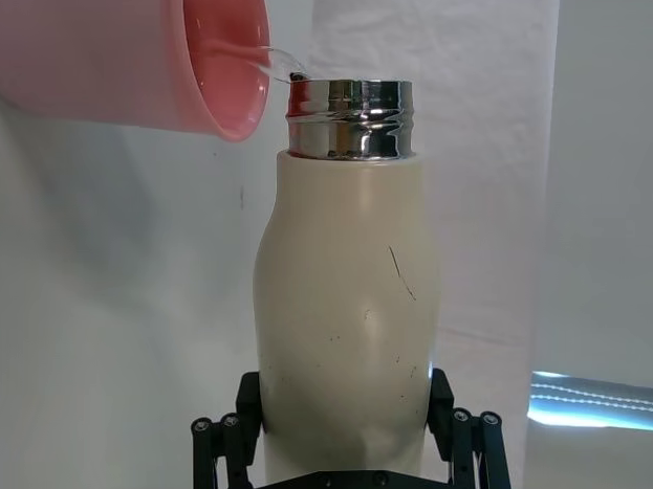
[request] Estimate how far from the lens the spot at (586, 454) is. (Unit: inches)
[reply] Roughly 27.7 inches.
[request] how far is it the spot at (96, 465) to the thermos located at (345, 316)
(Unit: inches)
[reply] About 6.5 inches, straight-line.
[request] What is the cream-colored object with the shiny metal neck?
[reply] an insulated bottle
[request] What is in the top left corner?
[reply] It is a pink cup tipped on its side, pouring clear liquid.
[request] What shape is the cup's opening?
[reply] round
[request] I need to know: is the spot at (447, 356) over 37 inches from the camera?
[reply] No
